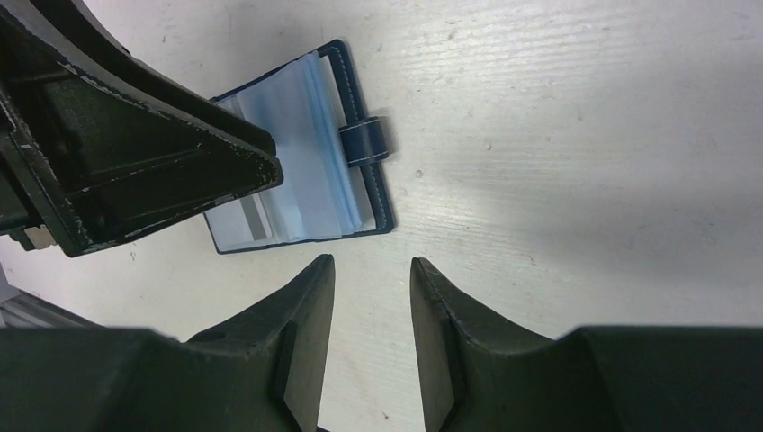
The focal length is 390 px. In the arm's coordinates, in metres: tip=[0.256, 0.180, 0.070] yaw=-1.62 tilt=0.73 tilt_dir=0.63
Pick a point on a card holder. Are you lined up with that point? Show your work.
Card holder: pixel (361, 134)
Going straight down, the gripper lands at: (434, 215)
Offset right in the picture ~ -0.035 m
Offset up in the picture ~ 0.040 m
Picture right, in the arm's axes = (cos(yaw), sin(yaw)) = (cos(-1.62), sin(-1.62)) = (-0.049, -0.999)
Picture up, in the arm's axes = (-sin(yaw), cos(yaw)) = (0.999, -0.049)
Move = offset right * picture right + offset up * picture up = -0.035 * (-0.049, -0.999) + 0.040 * (0.999, -0.049) = (0.042, 0.033) m
Target = tip + move = (0.256, 0.180) + (0.042, 0.033) = (0.298, 0.213) m
Distance to move = sqrt(0.042**2 + 0.033**2) = 0.053 m
Lined up (within 0.02 m)? 0.053 >= 0.02, so no
